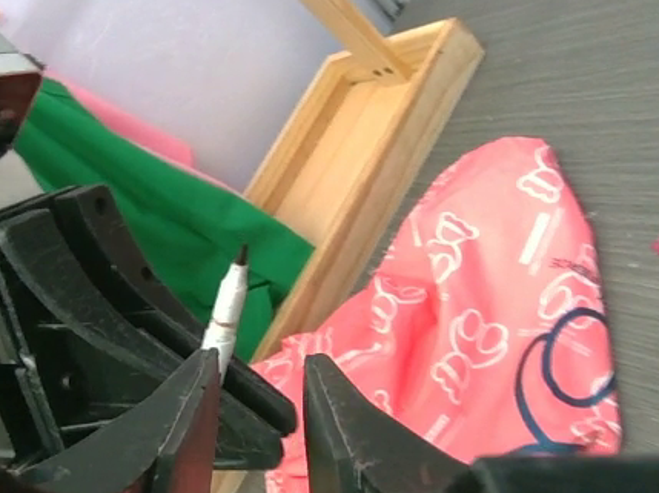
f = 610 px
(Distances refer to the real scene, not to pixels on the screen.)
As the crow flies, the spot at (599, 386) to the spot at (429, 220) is 0.177 meters.
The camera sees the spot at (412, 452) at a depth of 0.084 meters.
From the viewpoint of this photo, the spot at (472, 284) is 0.436 meters away.
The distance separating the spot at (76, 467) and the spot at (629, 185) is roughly 0.459 meters.
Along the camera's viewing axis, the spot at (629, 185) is 0.454 meters out.
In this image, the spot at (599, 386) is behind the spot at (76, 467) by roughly 0.296 meters.
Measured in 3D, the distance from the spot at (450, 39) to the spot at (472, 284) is 0.317 meters.
